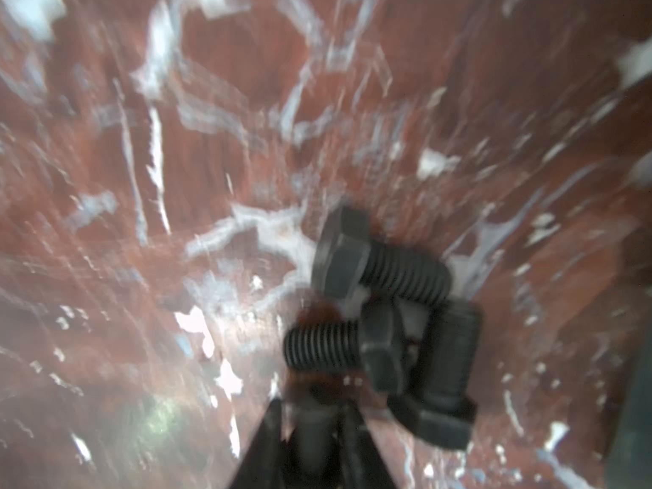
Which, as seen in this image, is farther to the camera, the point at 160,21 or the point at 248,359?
the point at 248,359

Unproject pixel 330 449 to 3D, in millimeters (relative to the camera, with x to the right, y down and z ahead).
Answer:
(1, 54, 81)

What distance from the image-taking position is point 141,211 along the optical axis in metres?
0.089

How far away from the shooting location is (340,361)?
0.081 m

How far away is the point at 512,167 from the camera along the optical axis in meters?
0.076

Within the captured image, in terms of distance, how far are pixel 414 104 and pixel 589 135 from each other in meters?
0.042

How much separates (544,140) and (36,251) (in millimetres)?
161

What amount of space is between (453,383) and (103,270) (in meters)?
0.115

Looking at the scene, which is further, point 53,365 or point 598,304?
point 53,365

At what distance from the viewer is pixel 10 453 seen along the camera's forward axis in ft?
0.413

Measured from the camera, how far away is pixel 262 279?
0.297 ft

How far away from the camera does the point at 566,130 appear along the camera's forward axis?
0.073m

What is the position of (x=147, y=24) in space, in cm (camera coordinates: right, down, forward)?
(-4.8, -5.5, 7.5)

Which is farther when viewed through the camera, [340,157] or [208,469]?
[208,469]

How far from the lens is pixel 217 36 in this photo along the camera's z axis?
0.243ft

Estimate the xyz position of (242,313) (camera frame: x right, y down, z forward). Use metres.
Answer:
(-0.028, 0.022, 0.094)

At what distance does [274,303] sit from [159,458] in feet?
0.290

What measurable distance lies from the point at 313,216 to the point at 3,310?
12.9cm

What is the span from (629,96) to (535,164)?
0.022 metres

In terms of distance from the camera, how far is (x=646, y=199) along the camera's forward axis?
0.075 metres

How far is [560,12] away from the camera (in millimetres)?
67
